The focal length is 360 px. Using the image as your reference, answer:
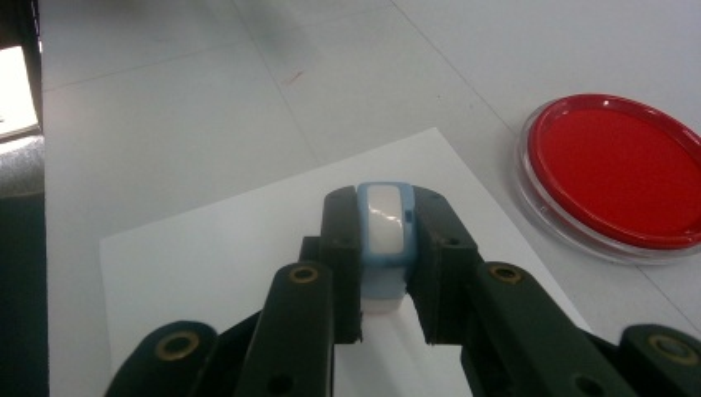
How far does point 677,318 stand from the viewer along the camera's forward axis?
0.415 feet

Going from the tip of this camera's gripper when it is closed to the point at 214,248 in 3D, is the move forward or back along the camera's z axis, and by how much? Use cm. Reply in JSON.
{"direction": "forward", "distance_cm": 2.2}

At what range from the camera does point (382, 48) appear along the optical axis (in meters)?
0.201

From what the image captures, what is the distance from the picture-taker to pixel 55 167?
0.152 m

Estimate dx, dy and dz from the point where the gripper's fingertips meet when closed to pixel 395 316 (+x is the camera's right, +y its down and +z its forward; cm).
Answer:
(0.7, 3.3, 0.7)

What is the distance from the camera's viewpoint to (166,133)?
0.537ft

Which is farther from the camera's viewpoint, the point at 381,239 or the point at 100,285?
the point at 100,285

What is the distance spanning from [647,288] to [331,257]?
129 millimetres

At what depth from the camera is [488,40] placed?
20.8 cm

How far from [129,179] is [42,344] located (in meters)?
0.066

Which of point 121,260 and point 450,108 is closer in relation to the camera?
point 121,260

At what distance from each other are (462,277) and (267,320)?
0.040 m

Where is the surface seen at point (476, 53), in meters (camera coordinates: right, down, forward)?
(0.072, -0.081, 0.201)

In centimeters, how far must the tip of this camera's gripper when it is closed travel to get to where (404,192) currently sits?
2.3

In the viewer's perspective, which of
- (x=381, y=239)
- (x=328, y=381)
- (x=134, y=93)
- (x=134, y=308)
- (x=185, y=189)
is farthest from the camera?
(x=134, y=93)

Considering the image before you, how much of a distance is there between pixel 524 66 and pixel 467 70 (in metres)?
0.033

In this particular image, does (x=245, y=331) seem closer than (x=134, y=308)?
Yes

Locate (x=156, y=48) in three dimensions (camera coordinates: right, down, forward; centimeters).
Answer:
(-10.6, -8.1, 19.5)

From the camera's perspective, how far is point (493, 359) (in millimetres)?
64

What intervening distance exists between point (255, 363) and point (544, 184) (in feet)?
0.429

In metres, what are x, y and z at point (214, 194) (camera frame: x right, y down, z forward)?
(-0.056, -0.001, 0.147)

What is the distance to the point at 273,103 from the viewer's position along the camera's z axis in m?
0.176

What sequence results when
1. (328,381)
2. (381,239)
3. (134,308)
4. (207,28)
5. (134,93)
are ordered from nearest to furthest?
(328,381), (381,239), (134,308), (134,93), (207,28)

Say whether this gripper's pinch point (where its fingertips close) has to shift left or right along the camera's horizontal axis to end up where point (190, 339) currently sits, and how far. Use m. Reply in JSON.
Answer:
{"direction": "left", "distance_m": 0.034}

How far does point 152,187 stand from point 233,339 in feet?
0.356

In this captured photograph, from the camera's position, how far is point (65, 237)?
0.135m

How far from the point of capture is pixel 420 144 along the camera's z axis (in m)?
0.165
